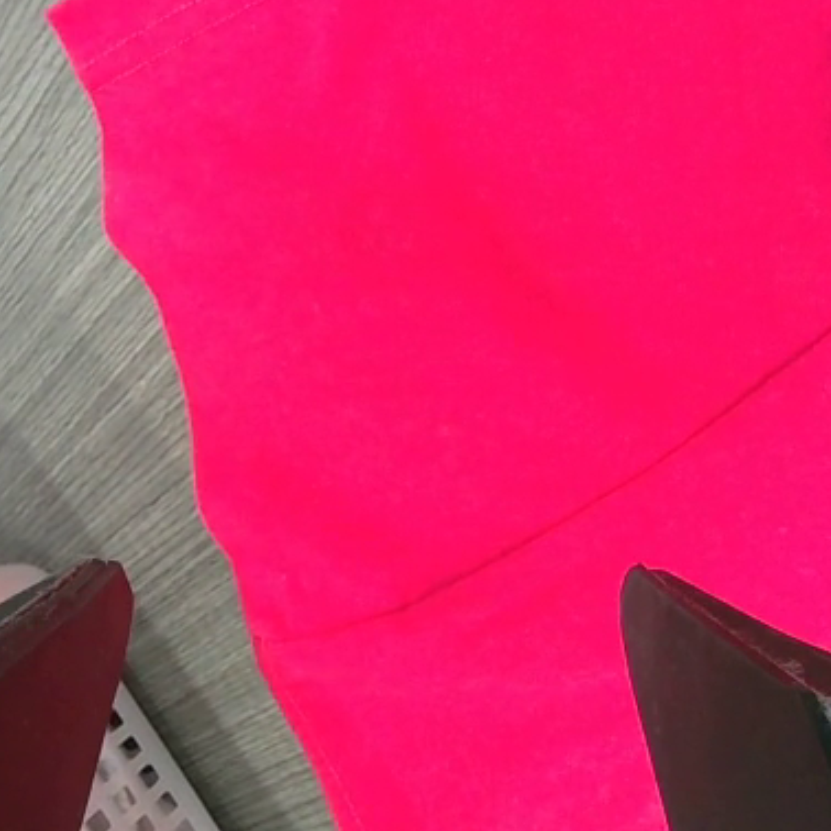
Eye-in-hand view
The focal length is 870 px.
Alignment check: must the pink-red cloth near (563, 267) move left or right in the picture to be in line with the fixed gripper? Left
Does moving the gripper forward 20 cm result in the fingertips stopping short of the pink-red cloth near (563, 267)? Answer yes or no. No
